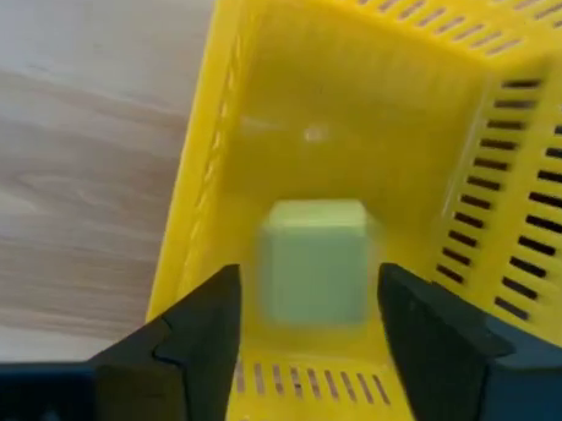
the yellow bin @ column 514, row 126 depth from viewpoint ... 13.7 cm
estimated depth of the yellow-green block @ column 315, row 261 ... 11.0 cm
more distant: the spot at pixel column 224, row 262 or the spot at pixel column 159, row 354 ... The spot at pixel column 224, row 262
the spot at pixel column 247, row 305 z distance from camera ... 14.8 cm
which nearer the spot at pixel column 325, row 12 or the spot at pixel column 442, row 131 ... The spot at pixel column 325, row 12
depth reading for the spot at pixel column 43, row 268 ... 13.0 cm
